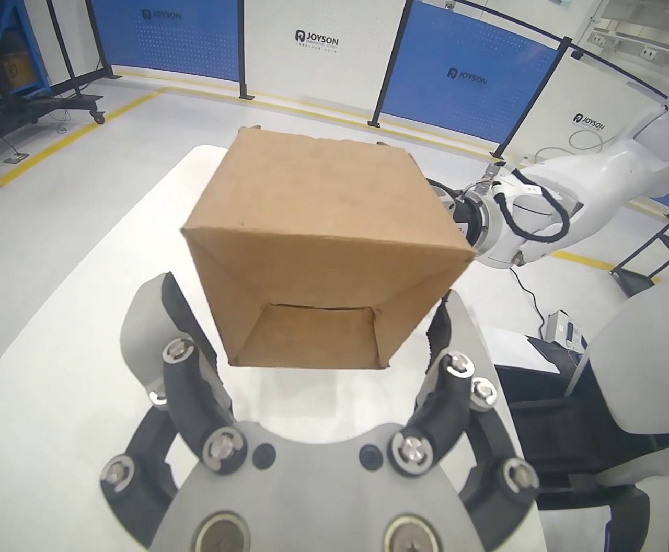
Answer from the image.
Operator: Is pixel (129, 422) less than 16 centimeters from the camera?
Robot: no
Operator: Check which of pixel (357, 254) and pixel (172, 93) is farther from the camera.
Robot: Pixel (172, 93) is farther.
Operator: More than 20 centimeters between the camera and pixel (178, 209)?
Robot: yes
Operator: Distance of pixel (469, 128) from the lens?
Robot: Somewhere near 256.6 centimeters.
